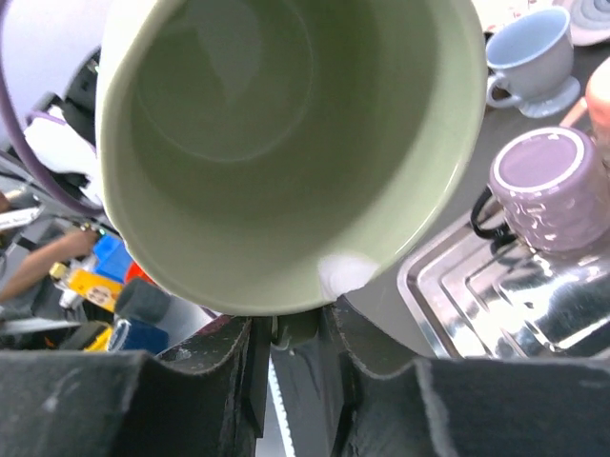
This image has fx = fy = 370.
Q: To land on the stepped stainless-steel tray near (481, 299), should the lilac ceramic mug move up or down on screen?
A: down
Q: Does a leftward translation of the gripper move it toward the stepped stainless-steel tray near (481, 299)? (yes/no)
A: no
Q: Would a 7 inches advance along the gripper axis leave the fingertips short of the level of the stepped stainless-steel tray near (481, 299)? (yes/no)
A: no
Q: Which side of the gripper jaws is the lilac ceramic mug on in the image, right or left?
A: right
